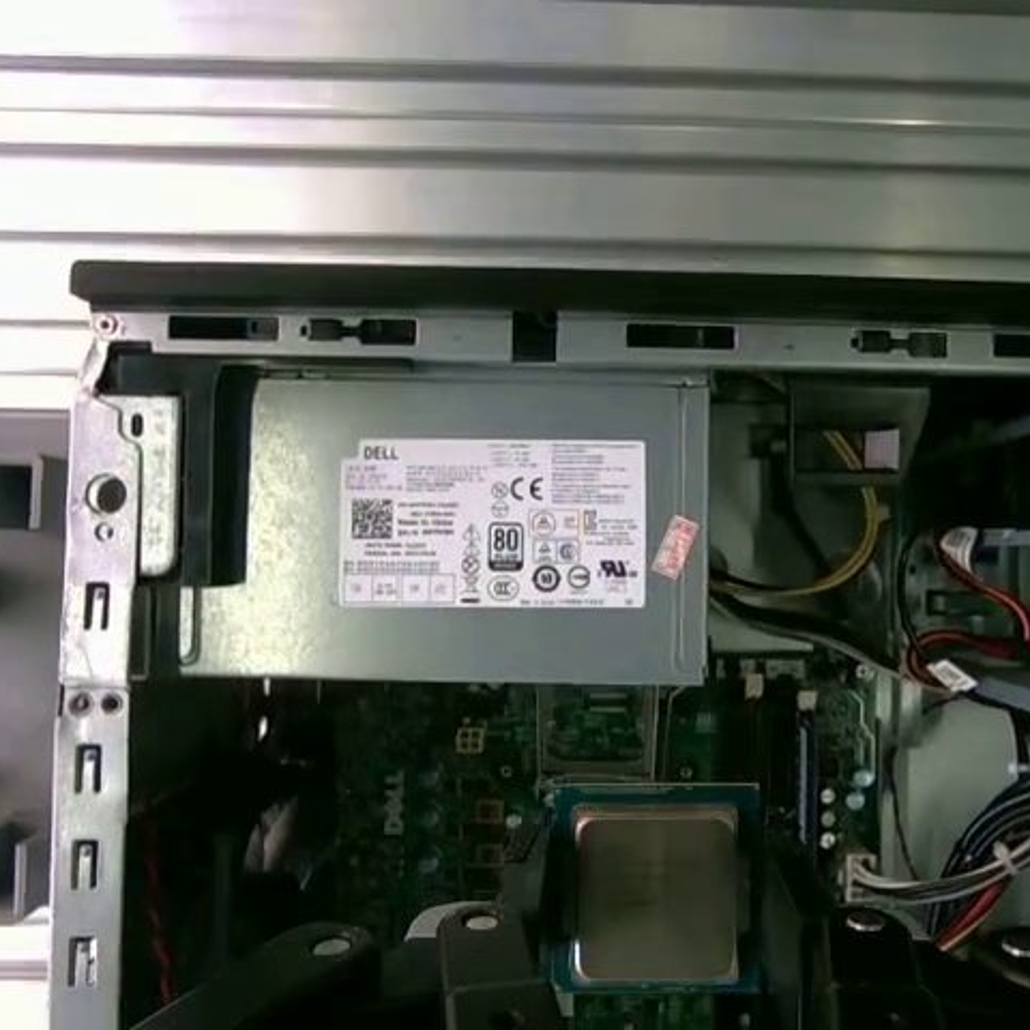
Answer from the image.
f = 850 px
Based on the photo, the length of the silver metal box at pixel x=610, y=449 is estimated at 11.4 centimetres.
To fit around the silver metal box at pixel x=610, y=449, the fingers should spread 7.8 centimetres.
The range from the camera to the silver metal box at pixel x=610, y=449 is 21.8 centimetres.
